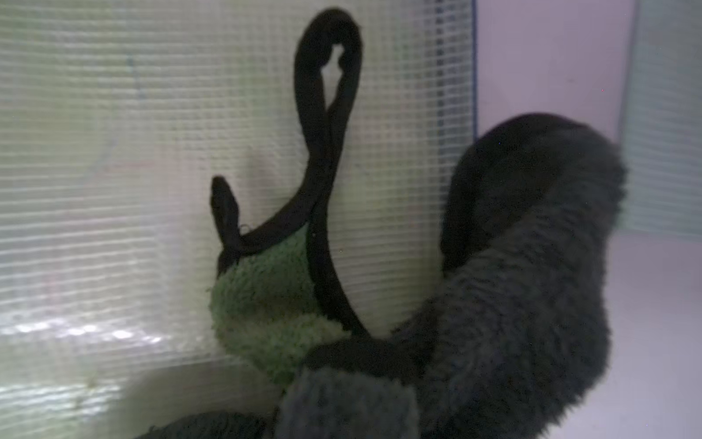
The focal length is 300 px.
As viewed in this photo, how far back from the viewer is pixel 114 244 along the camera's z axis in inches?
3.20

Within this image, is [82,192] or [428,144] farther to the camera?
[428,144]

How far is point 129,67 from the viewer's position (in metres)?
0.08

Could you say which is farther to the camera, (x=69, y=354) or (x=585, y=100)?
(x=585, y=100)

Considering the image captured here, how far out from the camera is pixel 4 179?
0.237ft

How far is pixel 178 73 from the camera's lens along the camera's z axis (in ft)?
0.27

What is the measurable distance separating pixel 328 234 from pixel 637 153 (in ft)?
0.39

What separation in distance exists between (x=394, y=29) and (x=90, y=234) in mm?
110

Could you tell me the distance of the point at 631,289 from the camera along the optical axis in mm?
129

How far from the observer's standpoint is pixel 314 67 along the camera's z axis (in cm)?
9.3

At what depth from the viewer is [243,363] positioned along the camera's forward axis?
0.308 feet

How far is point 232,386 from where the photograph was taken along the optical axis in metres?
0.09

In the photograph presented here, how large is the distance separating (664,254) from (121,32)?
0.669 feet

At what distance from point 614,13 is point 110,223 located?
0.594ft

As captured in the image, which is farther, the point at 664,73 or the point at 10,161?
the point at 664,73

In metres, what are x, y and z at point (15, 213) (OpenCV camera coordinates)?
(-0.094, -0.001, 0.074)

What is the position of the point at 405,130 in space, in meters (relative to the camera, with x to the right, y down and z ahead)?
(0.018, -0.028, 0.103)

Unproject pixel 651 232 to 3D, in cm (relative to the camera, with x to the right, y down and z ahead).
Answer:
(11.6, 0.5, 12.8)

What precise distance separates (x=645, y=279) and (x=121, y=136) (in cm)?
19.4

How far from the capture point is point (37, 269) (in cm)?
7.6

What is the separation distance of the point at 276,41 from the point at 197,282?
2.88 inches
